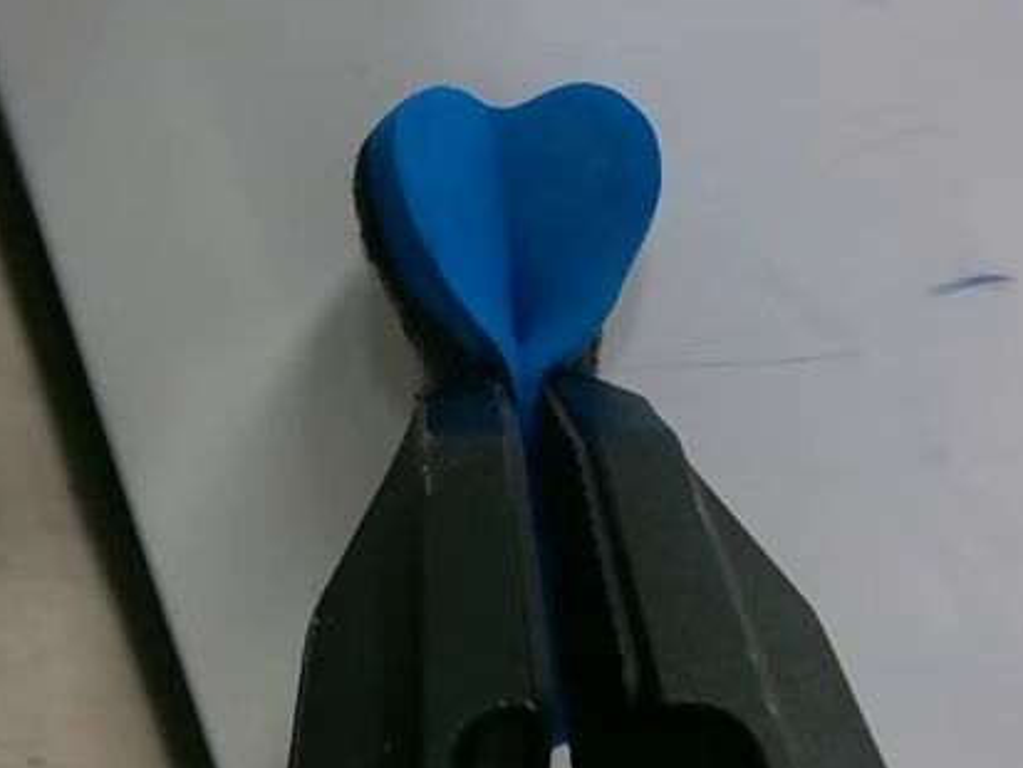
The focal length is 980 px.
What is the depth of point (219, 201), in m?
0.127
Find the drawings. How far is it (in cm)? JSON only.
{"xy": [972, 283], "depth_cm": 11.0}
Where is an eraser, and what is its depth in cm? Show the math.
Position in the image: (521, 199)
Endpoints: (413, 316), (634, 104)
Span in pixels = sqrt((634 - 413)^2 + (316 - 104)^2) = 306 px
Real span ≈ 3.4 cm
Distance from the camera = focal length * real span / span in pixels = 980 * 3.4 / 306 = 10.9 cm
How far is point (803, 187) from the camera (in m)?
0.116
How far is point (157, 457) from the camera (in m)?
0.124
